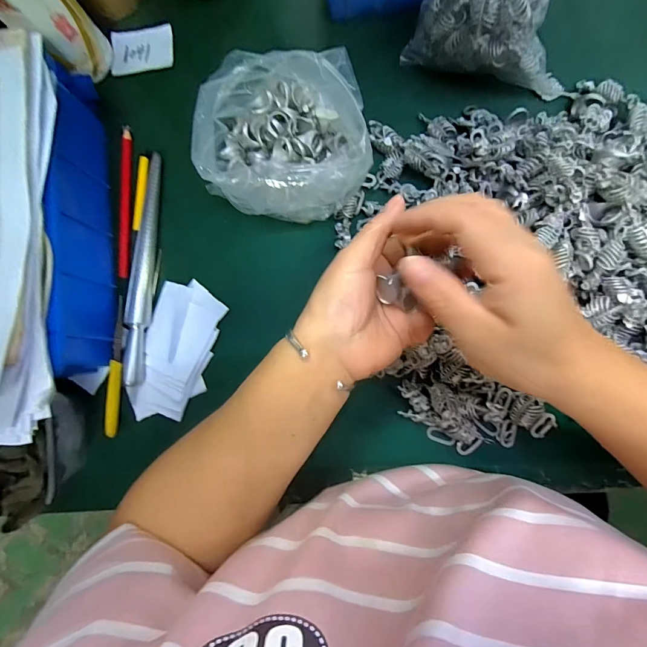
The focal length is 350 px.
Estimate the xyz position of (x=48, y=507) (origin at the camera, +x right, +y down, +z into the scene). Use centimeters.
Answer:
(-23.0, 15.4, 29.1)

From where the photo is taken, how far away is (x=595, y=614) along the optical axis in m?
0.160

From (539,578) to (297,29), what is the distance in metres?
0.506

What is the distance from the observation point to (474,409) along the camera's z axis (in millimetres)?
297

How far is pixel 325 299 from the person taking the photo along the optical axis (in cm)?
21.7

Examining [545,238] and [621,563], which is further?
[545,238]

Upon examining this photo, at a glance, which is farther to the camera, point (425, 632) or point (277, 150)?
point (277, 150)

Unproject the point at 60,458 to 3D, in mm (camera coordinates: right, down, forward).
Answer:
(-238, 121, 314)

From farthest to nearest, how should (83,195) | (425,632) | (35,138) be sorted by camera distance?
(83,195), (35,138), (425,632)

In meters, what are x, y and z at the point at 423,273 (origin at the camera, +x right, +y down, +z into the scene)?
(0.054, -0.027, 0.188)

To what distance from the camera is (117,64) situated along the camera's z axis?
1.279 feet

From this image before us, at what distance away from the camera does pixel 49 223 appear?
0.280m

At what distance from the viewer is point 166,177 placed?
0.368m

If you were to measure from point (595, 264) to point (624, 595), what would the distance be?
21.0 cm

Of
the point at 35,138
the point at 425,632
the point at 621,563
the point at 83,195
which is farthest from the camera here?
the point at 83,195

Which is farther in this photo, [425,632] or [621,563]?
[621,563]

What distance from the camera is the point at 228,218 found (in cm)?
36.1

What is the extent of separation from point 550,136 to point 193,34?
0.382 metres

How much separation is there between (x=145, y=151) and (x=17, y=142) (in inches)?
4.73

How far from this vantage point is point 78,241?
12.26 inches

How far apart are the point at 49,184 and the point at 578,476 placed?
19.83 inches

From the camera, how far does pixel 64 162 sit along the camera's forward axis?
1.033ft

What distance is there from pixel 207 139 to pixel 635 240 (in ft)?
1.170
